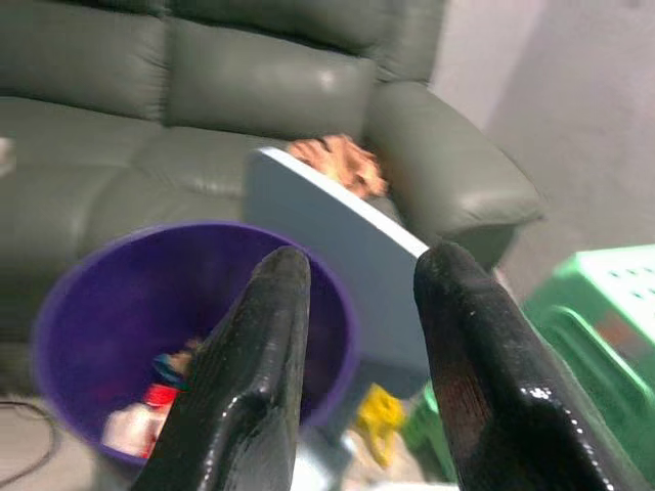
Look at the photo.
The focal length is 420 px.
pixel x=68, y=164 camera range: 0.82 meters.
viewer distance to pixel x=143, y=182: 0.81 meters.
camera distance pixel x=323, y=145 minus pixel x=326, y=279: 0.55 meters.
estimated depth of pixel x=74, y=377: 0.39 meters.
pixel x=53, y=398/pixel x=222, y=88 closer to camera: Pixel x=53, y=398.
